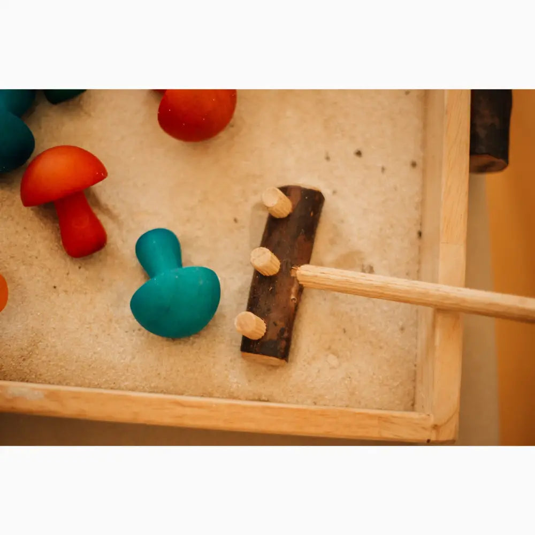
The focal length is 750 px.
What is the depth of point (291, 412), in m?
0.417
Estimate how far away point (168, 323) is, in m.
0.418
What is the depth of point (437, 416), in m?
0.419
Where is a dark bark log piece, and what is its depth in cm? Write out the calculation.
Location: (282, 283)
Edges: (263, 362), (303, 189)
Span in pixels = sqrt((303 - 263)^2 + (362 - 189)^2) = 178 px
Real span ≈ 10.3 cm
Distance = focal length * real span / span in pixels = 750 * 10.3 / 178 = 43.4 cm
